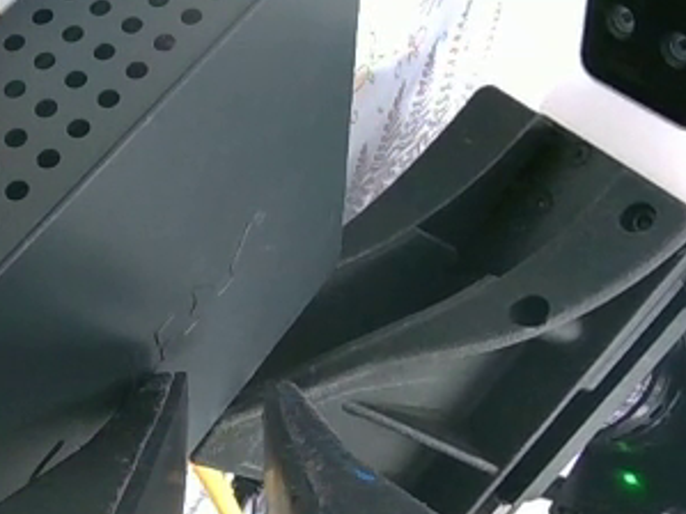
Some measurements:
How far from the camera would you say point (136, 154) is (millimeters)? Roughly is fine. Reply in plain English.
Answer:
Estimated at 101 mm.
Give me the range from the camera to point (386, 320). Answer in millimeters. Roughly is fine. Reply in plain English.
Answer:
About 238 mm from the camera.
Find the depth of point (14, 191). Answer in millimeters. Roughly is fine. Reply in plain English.
Answer:
It's 95 mm away.
